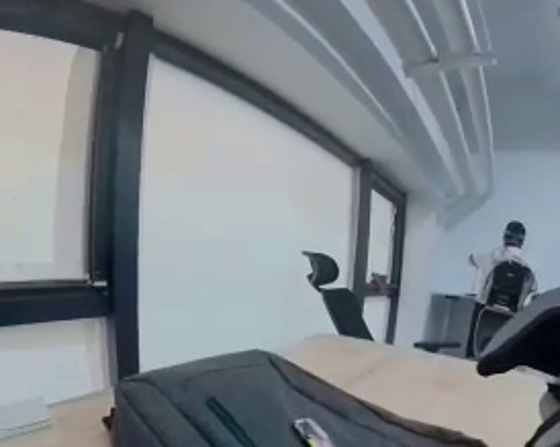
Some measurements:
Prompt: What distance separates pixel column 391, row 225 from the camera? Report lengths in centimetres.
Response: Its depth is about 262 centimetres.

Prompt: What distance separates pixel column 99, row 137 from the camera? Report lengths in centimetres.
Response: Its depth is about 79 centimetres.

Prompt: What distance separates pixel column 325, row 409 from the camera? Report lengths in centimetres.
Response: Its depth is about 36 centimetres.

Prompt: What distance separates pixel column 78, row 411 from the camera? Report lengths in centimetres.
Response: Its depth is about 34 centimetres.

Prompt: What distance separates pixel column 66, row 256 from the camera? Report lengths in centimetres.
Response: Its depth is about 73 centimetres.

